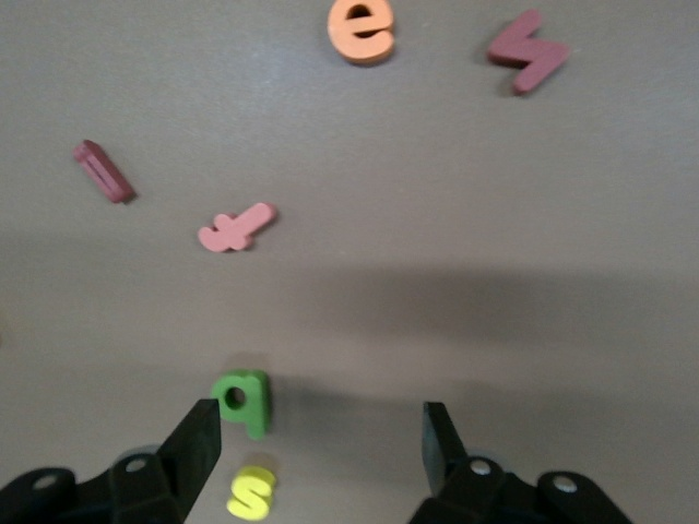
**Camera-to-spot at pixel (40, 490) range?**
The estimated depth of the spot at pixel (40, 490) from the camera is 9.8 cm.

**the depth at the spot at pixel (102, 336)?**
Measured from the camera, the spot at pixel (102, 336) is 20.3 cm away.

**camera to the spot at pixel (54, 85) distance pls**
The range from the camera to the spot at pixel (54, 85) is 18.4 cm.

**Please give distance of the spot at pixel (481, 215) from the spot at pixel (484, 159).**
The distance from the spot at pixel (481, 215) to the spot at pixel (484, 159) is 2.4 cm.

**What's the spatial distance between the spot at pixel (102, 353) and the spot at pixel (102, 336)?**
The vector from the spot at pixel (102, 353) to the spot at pixel (102, 336) has a length of 0.8 cm.

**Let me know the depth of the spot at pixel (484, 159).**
The camera is separated from the spot at pixel (484, 159) by 17.9 cm.

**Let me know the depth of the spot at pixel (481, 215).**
Along the camera's viewing axis, the spot at pixel (481, 215) is 18.4 cm out.

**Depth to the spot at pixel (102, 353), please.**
The spot at pixel (102, 353) lies at roughly 20.4 cm from the camera.

